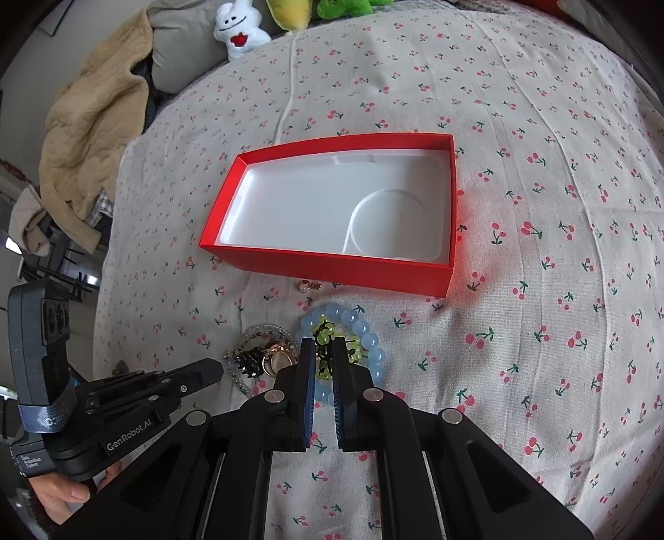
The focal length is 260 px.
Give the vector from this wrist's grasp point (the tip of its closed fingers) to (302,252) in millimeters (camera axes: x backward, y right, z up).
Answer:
(-15, -13, 52)

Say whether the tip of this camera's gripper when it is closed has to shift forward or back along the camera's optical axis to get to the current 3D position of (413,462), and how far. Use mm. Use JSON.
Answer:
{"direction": "back", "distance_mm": 84}

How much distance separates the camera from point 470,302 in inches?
5.74

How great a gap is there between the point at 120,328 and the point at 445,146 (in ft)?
1.584

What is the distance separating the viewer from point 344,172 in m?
0.176

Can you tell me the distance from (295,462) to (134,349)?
10.89 inches

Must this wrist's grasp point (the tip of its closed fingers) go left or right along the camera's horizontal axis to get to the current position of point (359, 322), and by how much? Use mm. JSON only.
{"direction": "right", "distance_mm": 23}

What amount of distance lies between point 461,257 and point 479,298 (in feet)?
0.107

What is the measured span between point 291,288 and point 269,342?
0.048 metres

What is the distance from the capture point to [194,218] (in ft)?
0.916

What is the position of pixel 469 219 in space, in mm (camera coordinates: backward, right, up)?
(-163, 108, 45)

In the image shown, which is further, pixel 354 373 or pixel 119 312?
pixel 119 312

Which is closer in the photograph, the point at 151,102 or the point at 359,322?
the point at 359,322

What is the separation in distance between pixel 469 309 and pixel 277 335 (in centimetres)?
14.4

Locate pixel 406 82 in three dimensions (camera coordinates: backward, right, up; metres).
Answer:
(-0.219, 0.095, 0.231)

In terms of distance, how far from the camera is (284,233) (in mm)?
182

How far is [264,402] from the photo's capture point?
0.232ft

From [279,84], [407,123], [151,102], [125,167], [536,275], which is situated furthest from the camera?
[151,102]

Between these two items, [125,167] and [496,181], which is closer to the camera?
[496,181]

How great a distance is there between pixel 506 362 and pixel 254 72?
50.2 cm

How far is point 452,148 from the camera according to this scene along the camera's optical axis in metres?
0.126

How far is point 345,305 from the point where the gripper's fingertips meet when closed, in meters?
0.057

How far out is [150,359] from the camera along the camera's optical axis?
0.827 ft

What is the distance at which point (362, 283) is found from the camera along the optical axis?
0.175 metres

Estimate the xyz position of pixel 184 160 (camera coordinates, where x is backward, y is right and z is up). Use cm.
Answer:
(-34.8, -23.5, 20.1)

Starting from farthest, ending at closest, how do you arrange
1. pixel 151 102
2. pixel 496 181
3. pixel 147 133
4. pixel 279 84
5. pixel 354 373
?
1. pixel 151 102
2. pixel 147 133
3. pixel 279 84
4. pixel 496 181
5. pixel 354 373

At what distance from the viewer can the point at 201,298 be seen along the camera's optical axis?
0.775 feet
